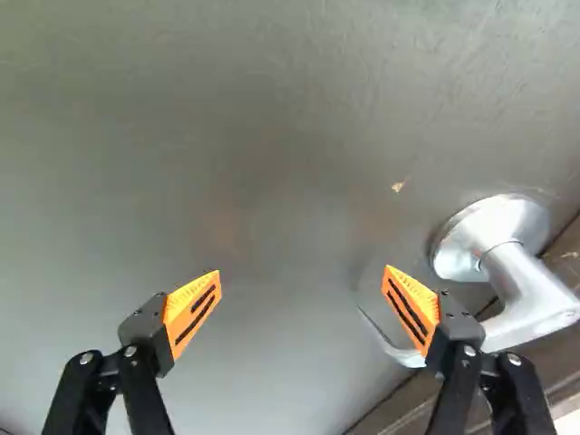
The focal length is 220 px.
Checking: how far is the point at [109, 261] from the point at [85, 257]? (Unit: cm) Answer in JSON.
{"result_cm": 1.9}
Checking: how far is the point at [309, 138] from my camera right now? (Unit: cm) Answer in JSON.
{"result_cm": 13.6}
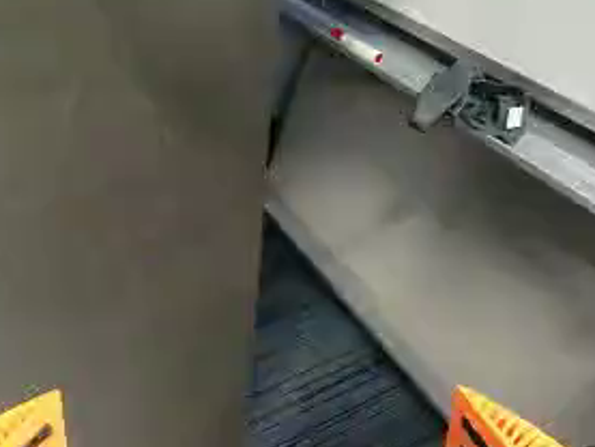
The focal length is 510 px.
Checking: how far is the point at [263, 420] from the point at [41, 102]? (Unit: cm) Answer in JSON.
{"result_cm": 99.5}
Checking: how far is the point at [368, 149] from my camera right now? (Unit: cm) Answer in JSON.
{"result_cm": 123.9}
